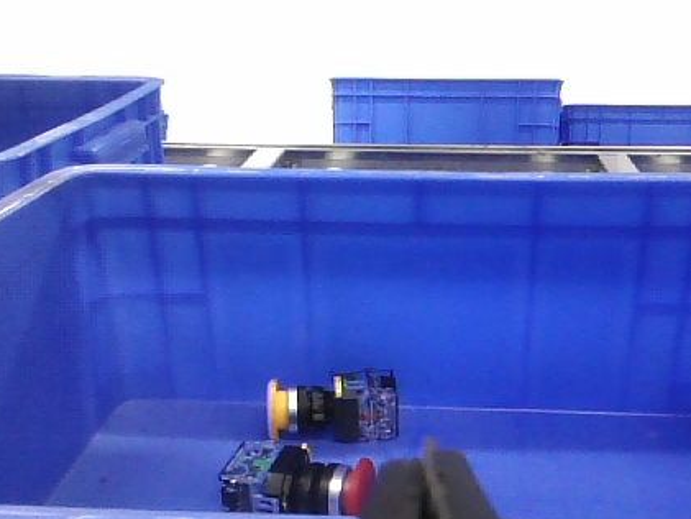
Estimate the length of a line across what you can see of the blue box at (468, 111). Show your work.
True span ≈ 42.5 cm
Endpoints: (334, 111), (560, 111)
Apparent span = 560 - 334 = 226 px
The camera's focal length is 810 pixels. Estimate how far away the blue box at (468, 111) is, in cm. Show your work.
Distance = focal length × true span / apparent span = 810 × 42.5 / 226 = 152.3 cm
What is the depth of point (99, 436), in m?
0.505
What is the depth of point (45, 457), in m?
0.446
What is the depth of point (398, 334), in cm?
51.4
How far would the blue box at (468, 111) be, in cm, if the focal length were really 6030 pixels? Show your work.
Distance = focal length × true span / apparent span = 6030 × 42.5 / 226 = 1134.0 cm
